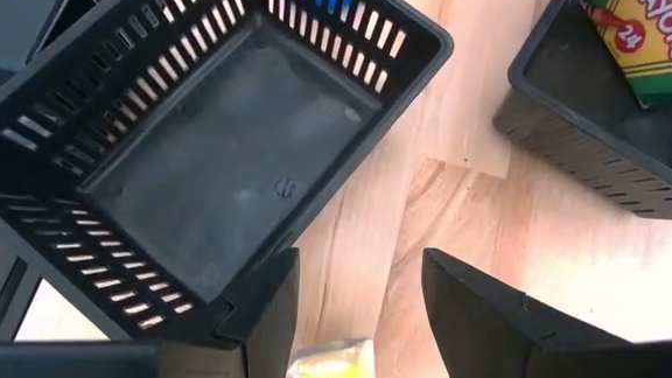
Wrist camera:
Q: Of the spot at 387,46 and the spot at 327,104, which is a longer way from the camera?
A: The spot at 327,104
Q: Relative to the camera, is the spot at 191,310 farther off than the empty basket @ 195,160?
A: Nope
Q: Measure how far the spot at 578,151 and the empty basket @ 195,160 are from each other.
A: 0.17 m
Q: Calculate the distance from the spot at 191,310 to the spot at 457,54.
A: 0.18 m
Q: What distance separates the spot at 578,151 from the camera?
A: 0.16 m
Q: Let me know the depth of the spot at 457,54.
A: 0.21 m
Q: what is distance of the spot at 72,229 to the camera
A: 0.14 m
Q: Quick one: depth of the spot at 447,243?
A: 0.18 m
